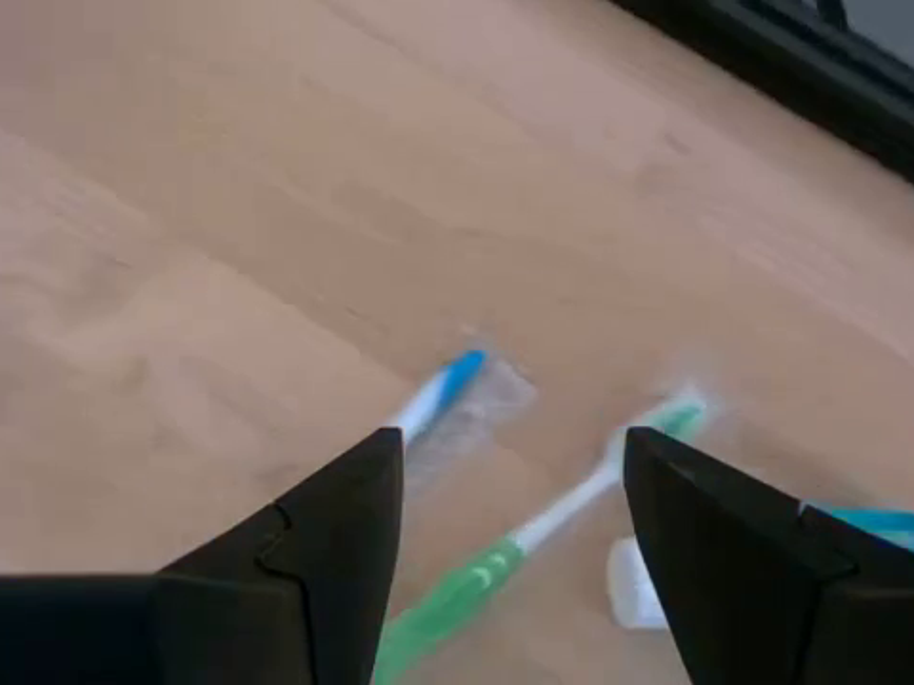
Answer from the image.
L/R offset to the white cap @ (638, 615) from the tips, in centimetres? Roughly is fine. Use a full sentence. The TCP must translate sideways to align with the white cap @ (638, 615), by 4 centimetres to the right.
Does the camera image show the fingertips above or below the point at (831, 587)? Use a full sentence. In the camera image, the fingertips are above the point at (831, 587).
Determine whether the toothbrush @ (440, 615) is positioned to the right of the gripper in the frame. No.
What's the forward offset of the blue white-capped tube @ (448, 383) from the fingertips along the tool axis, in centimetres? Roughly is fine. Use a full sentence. In the pointing direction, the distance still to close between the jaws and the blue white-capped tube @ (448, 383) is 6 centimetres.
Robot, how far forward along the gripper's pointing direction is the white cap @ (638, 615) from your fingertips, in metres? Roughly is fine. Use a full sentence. Looking down the gripper's axis, the fingertips are behind the white cap @ (638, 615) by 0.04 metres.
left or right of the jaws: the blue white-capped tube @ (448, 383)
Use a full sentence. From the hand's current position, the blue white-capped tube @ (448, 383) is to the left.
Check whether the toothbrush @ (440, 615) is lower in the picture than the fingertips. Yes.
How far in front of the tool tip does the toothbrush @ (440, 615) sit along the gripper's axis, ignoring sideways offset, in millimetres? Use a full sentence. The forward distance from the fingertips along the gripper's axis to the toothbrush @ (440, 615) is 31 millimetres.
